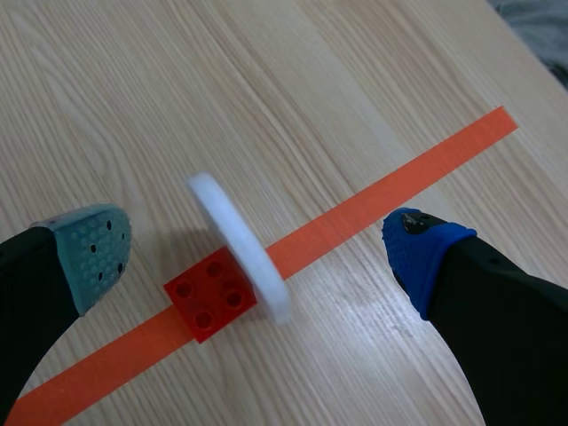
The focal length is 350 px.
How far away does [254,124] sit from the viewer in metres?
0.22

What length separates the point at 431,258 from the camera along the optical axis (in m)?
0.09

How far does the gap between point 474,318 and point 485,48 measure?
0.937ft

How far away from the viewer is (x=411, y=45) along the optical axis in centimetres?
27.1

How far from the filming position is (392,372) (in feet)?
0.63

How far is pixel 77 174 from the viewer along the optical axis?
193 millimetres

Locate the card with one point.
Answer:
[238, 249]

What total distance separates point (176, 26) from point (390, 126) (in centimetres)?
16.3

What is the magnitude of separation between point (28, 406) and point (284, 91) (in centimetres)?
22.1

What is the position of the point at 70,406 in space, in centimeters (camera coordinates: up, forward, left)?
(-9.1, 16.1, 10.3)

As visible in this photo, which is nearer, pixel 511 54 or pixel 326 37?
pixel 326 37

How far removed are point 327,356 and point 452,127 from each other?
0.603 ft

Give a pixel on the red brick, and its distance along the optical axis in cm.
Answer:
(210, 294), 16.8 cm

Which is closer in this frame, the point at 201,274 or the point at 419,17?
the point at 201,274

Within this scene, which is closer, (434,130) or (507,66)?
(434,130)

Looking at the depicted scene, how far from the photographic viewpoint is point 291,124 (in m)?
0.23

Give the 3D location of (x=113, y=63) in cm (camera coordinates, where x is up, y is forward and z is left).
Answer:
(9.4, 21.8, 11.2)

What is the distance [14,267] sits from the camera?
76 mm

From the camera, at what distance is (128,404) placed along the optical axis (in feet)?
0.54
